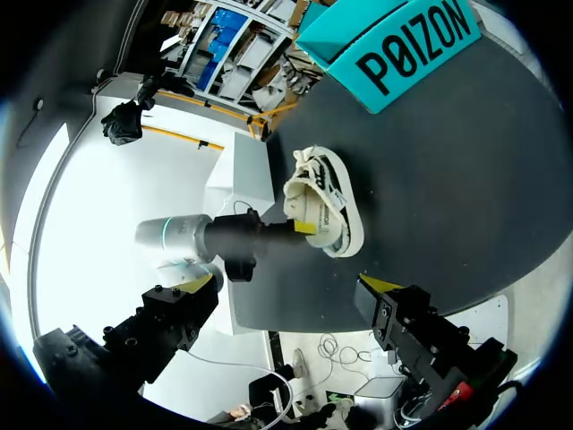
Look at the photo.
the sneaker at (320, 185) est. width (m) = 0.127
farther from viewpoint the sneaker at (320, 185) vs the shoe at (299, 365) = shoe
